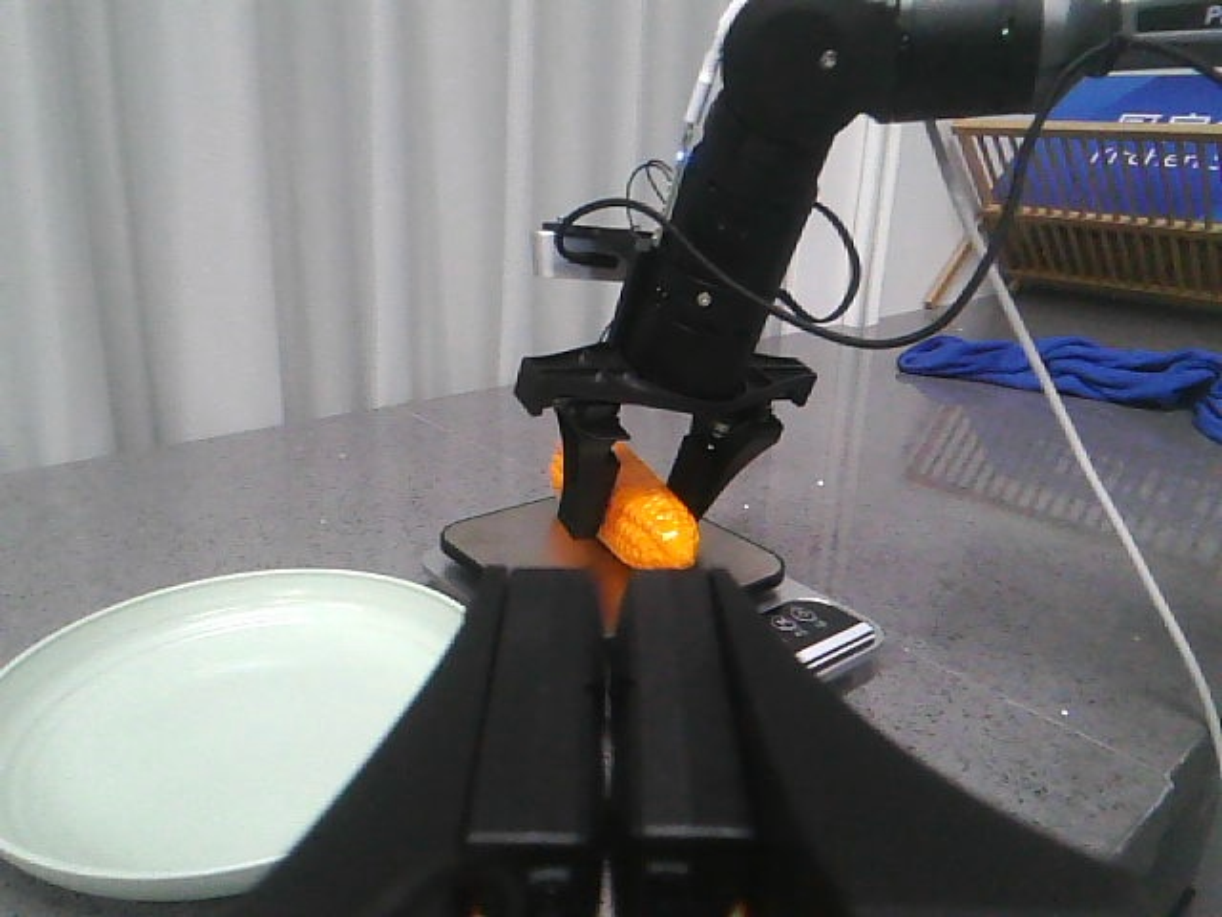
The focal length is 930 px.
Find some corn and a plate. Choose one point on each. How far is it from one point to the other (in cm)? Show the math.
Corn: at (644, 528), depth ≈ 43.5 cm
Plate: at (172, 734), depth ≈ 37.1 cm
Gap across the image ≈ 20.1 cm
Depth gap = 43.5 − 37.1 = 6.4 cm
Straight-line distance = √(gap across the image² + depth gap²) = √(20.1² + 6.4²) = 21.1 cm
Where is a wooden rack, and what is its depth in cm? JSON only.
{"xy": [1096, 193], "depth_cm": 127.1}
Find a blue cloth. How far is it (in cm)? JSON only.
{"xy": [1070, 362], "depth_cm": 93.3}
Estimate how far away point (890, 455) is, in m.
0.73
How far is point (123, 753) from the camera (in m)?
0.36
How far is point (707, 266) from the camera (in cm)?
38.3
